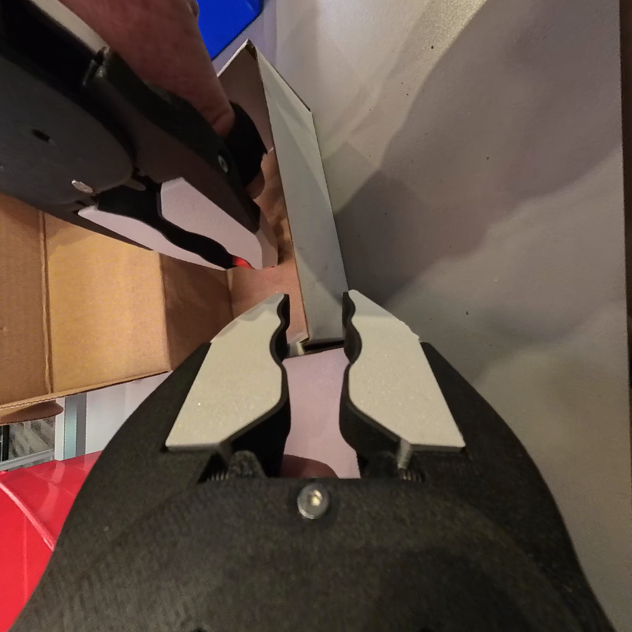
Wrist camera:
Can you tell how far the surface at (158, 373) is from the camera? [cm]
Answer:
16.9 centimetres
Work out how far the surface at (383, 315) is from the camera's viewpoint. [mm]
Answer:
106 millimetres
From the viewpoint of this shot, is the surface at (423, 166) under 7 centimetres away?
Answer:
Nope
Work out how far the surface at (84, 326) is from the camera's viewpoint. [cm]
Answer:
18.7 centimetres
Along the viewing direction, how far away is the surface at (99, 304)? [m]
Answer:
0.186 metres
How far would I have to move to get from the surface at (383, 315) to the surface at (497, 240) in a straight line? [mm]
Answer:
62 millimetres
